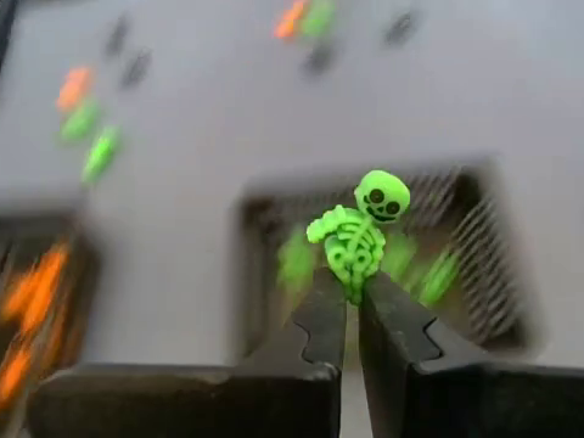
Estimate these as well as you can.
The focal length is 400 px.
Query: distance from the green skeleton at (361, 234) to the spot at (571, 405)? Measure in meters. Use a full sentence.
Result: Measured point to point, the green skeleton at (361, 234) and the spot at (571, 405) are 0.070 m apart.
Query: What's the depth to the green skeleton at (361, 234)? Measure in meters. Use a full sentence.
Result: From where the picture was taken, the green skeleton at (361, 234) is about 0.102 m away.
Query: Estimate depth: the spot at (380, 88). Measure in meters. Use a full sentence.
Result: From the lens, the spot at (380, 88) is about 0.338 m away.
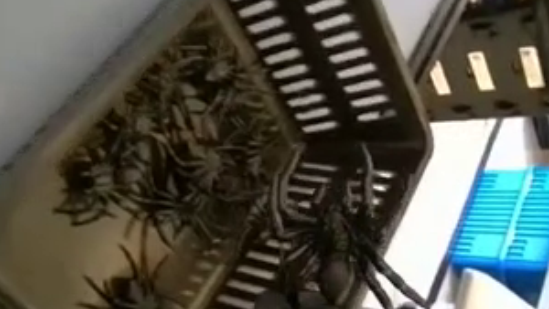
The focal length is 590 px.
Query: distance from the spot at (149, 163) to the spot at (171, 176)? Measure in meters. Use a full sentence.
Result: Measured point to point, the spot at (149, 163) and the spot at (171, 176) are 0.011 m apart.
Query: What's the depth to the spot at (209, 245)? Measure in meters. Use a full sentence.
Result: From where the picture was taken, the spot at (209, 245) is about 0.221 m away.
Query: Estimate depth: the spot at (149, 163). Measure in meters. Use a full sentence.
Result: From the lens, the spot at (149, 163) is about 0.201 m away.
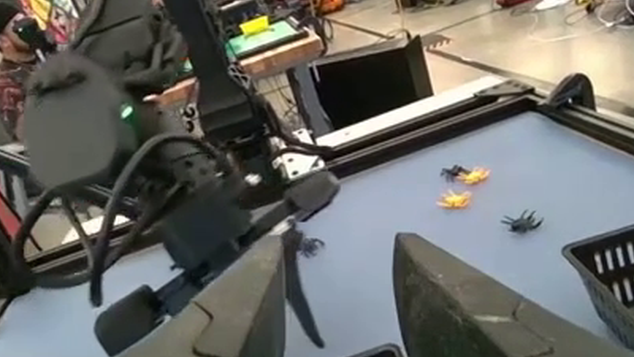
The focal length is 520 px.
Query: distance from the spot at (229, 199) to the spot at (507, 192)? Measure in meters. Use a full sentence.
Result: Measured point to point, the spot at (229, 199) and the spot at (507, 192) are 0.320 m apart.
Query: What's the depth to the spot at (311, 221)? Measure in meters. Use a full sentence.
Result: From where the picture was taken, the spot at (311, 221) is about 0.594 m away.
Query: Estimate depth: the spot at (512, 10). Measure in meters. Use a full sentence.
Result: From the lens, the spot at (512, 10) is about 4.641 m away.
